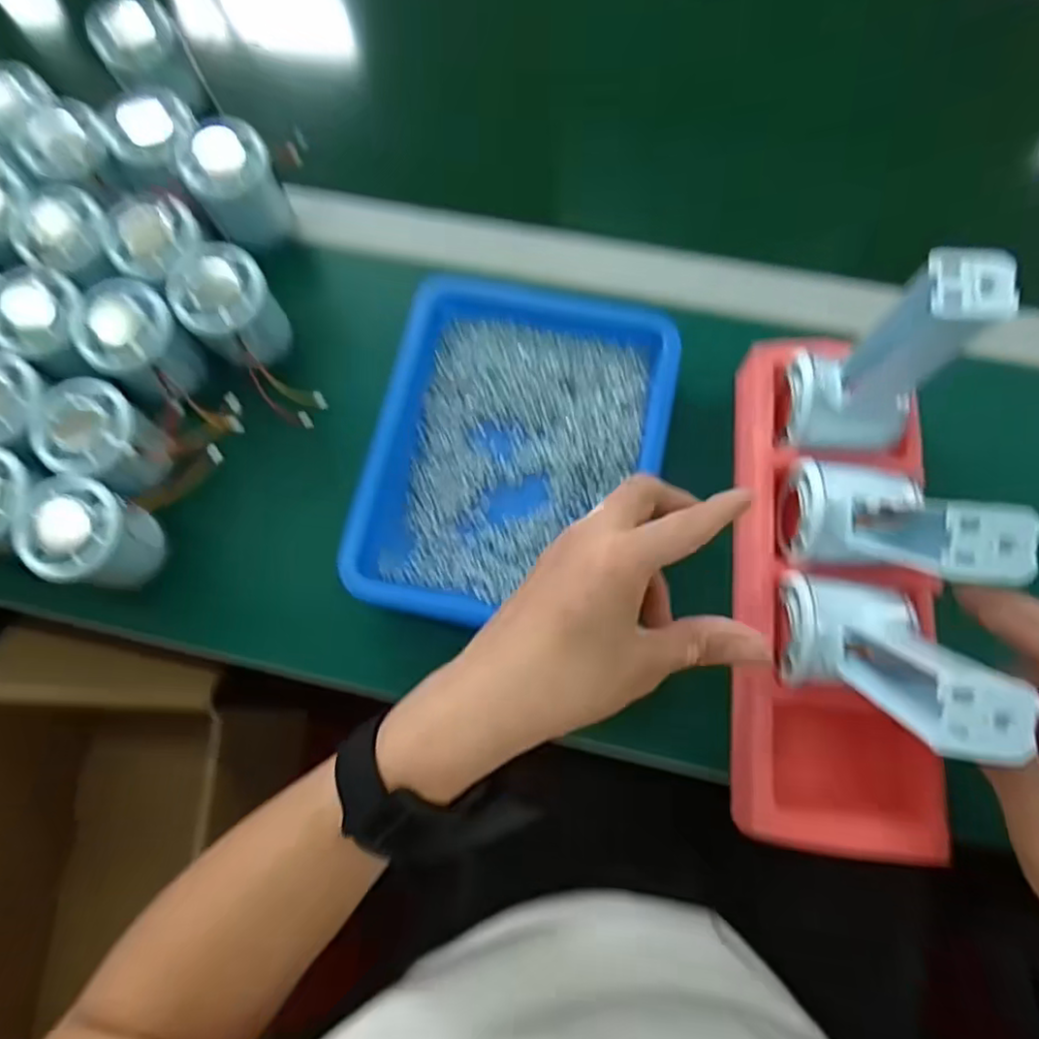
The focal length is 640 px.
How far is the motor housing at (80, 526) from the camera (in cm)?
38.1
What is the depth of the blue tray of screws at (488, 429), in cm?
40.8
